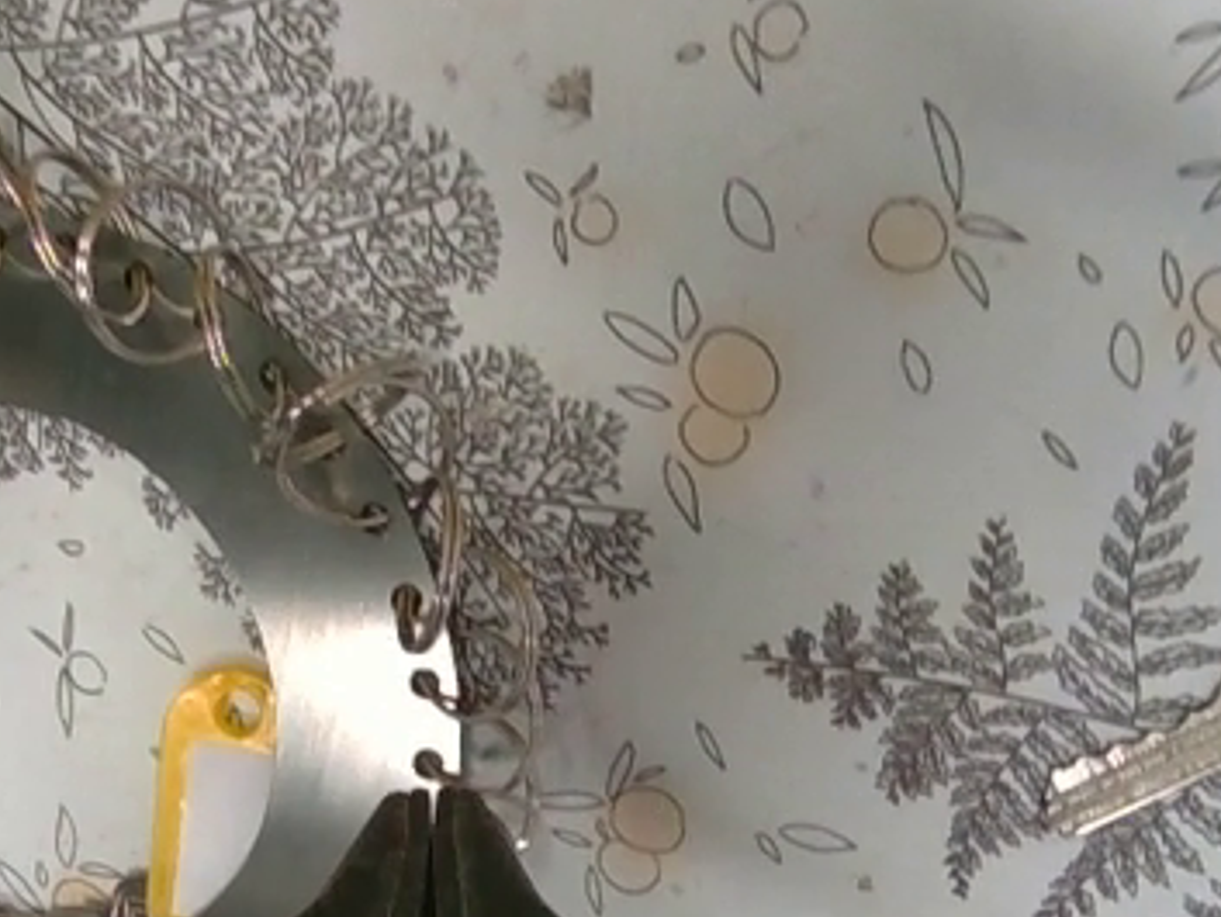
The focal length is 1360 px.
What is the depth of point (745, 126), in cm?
15.2
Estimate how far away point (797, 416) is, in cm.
16.0
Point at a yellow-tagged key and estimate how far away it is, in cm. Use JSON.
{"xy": [216, 742], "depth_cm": 19.9}
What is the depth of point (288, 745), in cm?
19.4
